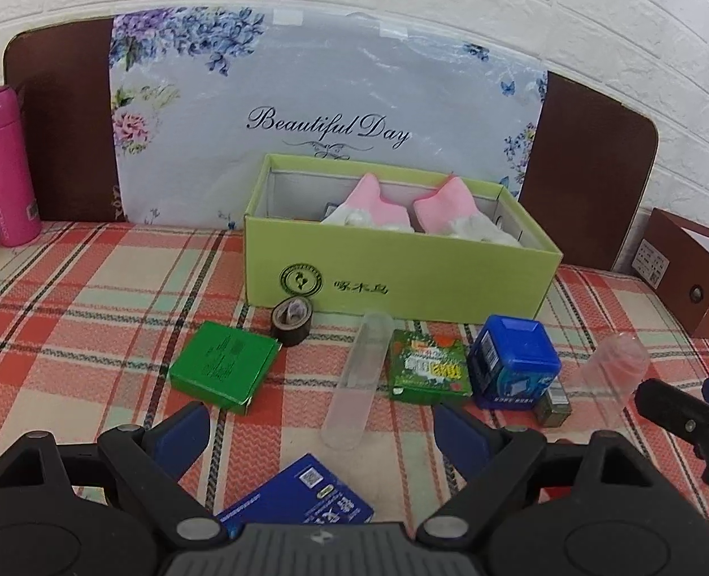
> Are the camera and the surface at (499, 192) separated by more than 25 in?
no
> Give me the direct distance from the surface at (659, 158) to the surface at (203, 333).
25.8 in
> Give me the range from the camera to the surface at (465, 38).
15.8 in
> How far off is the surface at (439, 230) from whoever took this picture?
17.4 in
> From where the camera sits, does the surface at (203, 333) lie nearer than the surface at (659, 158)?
yes
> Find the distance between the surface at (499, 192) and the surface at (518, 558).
18.9 in
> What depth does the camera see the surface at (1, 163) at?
13.1 in
